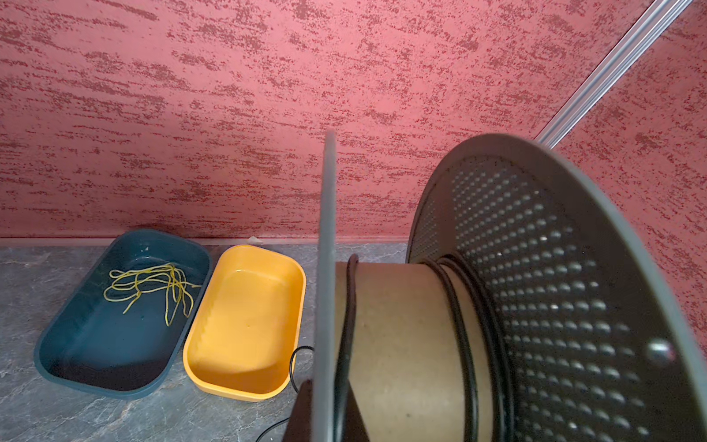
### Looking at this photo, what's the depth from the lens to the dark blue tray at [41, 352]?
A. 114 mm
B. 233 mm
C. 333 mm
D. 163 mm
C

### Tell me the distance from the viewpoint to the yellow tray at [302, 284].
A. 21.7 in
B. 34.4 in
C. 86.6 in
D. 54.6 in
A

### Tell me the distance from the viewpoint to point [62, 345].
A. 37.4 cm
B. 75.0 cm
A

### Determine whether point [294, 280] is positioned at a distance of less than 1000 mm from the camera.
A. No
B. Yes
B

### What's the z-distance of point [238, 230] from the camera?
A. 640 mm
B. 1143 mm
A

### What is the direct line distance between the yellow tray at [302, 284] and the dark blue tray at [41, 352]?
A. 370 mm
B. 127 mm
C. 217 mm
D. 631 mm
A

